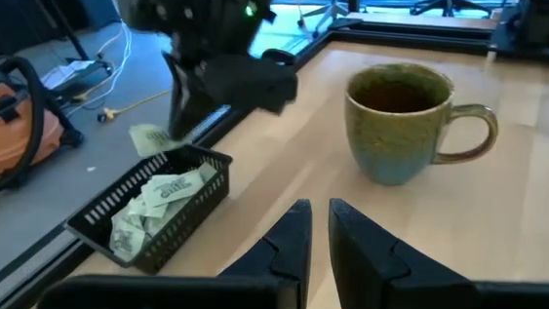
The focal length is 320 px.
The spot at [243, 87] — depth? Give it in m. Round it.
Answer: 0.22 m
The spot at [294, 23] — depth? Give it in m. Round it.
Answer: 3.23 m
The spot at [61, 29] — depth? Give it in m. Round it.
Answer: 3.37 m
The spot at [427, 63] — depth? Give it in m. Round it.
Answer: 0.55 m
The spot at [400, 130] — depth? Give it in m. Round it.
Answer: 0.28 m
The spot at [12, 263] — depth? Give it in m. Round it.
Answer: 1.48 m
